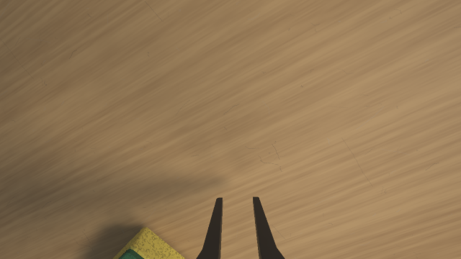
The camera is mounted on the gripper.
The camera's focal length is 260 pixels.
Up or down in image to aim the fingers at pixel (194, 129) = Up
left or right from the gripper to pixel (192, 135) = Left
pixel (131, 163) depth = 8.2in
sideways and up-down end effector shift to pixel (131, 163) = 3.3in to the left; 0.3in up
TCP approach offset of pixel (194, 129) = 1.3in
